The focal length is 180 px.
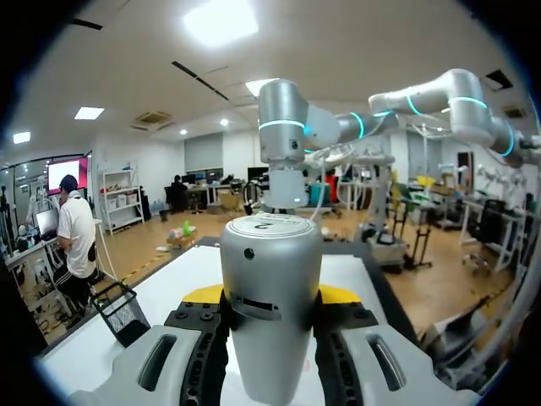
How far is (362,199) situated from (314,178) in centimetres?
352.7

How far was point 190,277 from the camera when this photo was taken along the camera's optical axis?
17.06 inches

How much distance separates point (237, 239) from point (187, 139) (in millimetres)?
6559

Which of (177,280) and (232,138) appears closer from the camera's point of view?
(177,280)

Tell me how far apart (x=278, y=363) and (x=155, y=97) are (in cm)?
369.7

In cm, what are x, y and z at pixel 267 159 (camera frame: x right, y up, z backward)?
(-1.5, 10.2, -35.5)

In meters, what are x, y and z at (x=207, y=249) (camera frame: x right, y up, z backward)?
(-0.249, -0.147, -0.621)

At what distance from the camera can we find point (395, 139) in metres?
3.857

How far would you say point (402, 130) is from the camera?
143.23 inches

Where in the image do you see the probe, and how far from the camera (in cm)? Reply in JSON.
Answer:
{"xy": [270, 338], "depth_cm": 7.2}

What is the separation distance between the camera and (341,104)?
133.72 inches

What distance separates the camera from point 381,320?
246mm

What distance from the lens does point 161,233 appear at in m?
3.085

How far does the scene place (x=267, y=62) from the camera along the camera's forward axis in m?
1.884

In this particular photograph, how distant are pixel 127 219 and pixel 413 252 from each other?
5.893 m

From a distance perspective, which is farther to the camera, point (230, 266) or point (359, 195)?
point (359, 195)

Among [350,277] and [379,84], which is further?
[379,84]

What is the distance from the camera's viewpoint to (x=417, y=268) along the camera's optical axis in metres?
1.488
